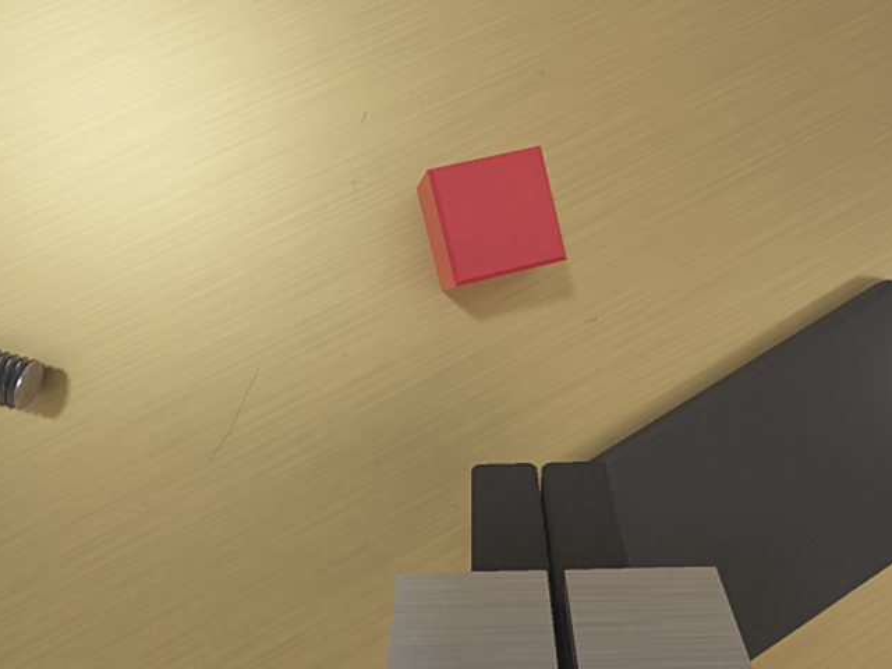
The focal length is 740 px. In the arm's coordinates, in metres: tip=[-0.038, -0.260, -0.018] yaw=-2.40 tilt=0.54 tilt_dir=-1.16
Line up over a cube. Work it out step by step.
Cube: pixel (491, 218)
Spot straight below the gripper: (488, 442)
Gap right in the picture ≈ -0.003 m
Gap up in the picture ≈ 0.054 m
Picture right, in the arm's axes = (cos(yaw), sin(yaw)) = (cos(-2.40), sin(-2.40)) = (-0.737, -0.675)
Picture up, in the arm's axes = (-sin(yaw), cos(yaw)) = (0.675, -0.737)
Move = gap right × picture right + gap up × picture up = -0.003 × (-0.737, -0.675) + 0.054 × (0.675, -0.737) = (0.039, -0.038) m
New position = tip + move = (-0.038, -0.260) + (0.039, -0.038) = (0.001, -0.298) m
Distance to move = √(0.039² + (-0.038)²) = 0.054 m
Already lined up (within 0.02 m)? 0.054 ≥ 0.02, so no
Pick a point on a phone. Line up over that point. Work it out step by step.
Phone: pixel (813, 463)
Spot straight below the gripper: (488, 442)
Gap right in the picture ≈ 0.087 m
Gap up in the picture ≈ -0.010 m
Picture right, in the arm's axes = (cos(yaw), sin(yaw)) = (cos(-2.40), sin(-2.40)) = (-0.737, -0.675)
Picture up, in the arm's axes = (-sin(yaw), cos(yaw)) = (0.675, -0.737)
Move = gap right × picture right + gap up × picture up = 0.087 × (-0.737, -0.675) + (-0.010) × (0.675, -0.737) = (-0.071, -0.051) m
New position = tip + move = (-0.038, -0.260) + (-0.071, -0.051) = (-0.109, -0.311) m
Distance to move = √((-0.071)² + (-0.051)²) = 0.087 m
Already lined up (within 0.02 m)? 0.087 ≥ 0.02, so no
